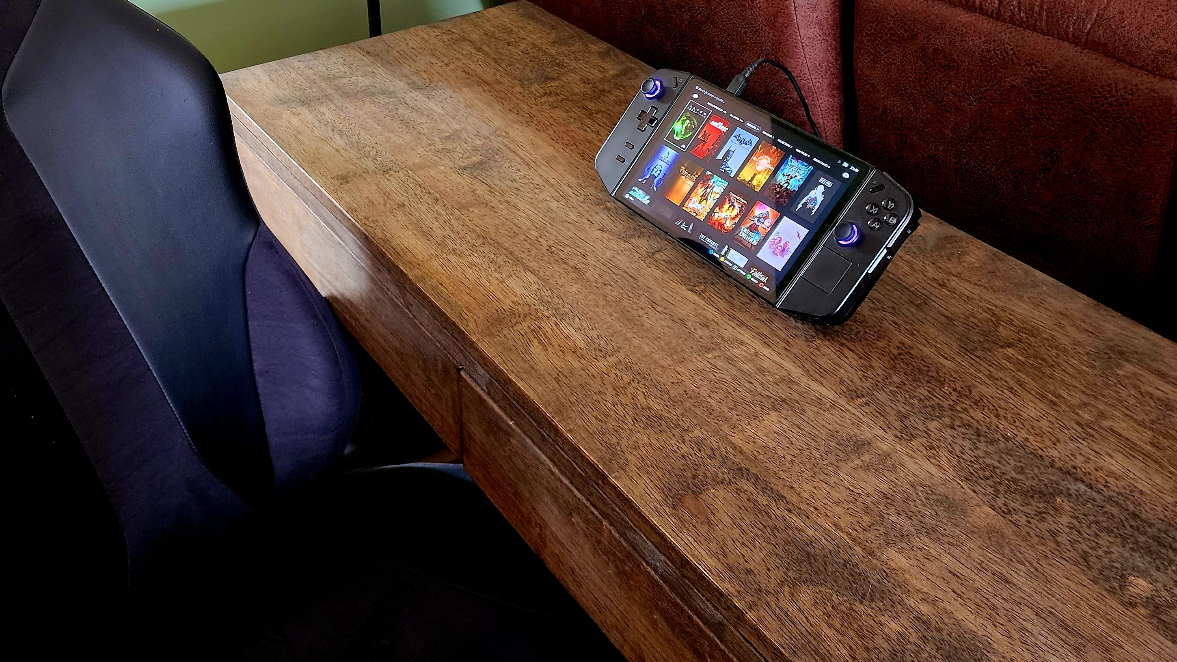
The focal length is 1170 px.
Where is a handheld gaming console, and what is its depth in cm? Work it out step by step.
Pixel: (756, 197)
Edge pixels: (620, 122), (883, 265)
Span in pixels = √((883 - 620)² + (265 - 122)²) = 299 px
Real span ≈ 27.8 cm
Distance from the camera = focal length × real span / span in pixels = 1170 × 27.8 / 299 = 108.8 cm
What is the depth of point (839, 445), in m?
0.916
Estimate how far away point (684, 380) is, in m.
0.984
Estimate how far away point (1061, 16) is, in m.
1.118
